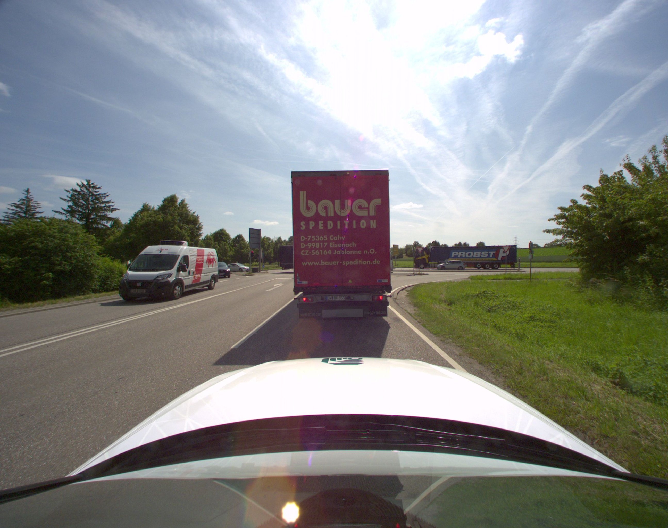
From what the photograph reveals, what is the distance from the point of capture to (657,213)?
6495 millimetres

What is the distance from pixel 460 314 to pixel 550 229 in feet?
28.5

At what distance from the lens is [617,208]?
25.4ft

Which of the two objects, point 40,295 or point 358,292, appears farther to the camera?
point 40,295

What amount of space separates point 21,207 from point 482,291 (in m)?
72.1

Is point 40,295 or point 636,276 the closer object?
point 636,276

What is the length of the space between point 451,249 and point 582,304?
38.1m

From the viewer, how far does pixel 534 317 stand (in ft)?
24.0

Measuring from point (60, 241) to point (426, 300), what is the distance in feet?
64.8

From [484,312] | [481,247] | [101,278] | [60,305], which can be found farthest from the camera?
[481,247]

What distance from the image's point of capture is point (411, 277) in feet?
81.9

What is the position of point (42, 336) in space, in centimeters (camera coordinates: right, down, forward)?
(-643, 157, 542)

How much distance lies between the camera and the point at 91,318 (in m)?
7.24

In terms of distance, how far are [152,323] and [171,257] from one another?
7.29 m

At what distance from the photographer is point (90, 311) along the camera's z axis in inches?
322

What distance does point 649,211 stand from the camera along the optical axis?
6.53 metres

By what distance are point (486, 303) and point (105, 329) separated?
11744 millimetres

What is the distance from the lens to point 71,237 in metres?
14.3

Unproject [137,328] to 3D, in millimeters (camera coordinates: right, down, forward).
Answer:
(-4761, 1544, 5907)

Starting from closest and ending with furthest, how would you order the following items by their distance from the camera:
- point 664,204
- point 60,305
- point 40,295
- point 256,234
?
point 664,204
point 60,305
point 40,295
point 256,234

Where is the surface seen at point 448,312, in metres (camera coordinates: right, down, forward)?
(3.28, 1.49, 7.50)

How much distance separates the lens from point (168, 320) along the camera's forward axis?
6799mm

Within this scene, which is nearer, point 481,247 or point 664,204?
point 664,204
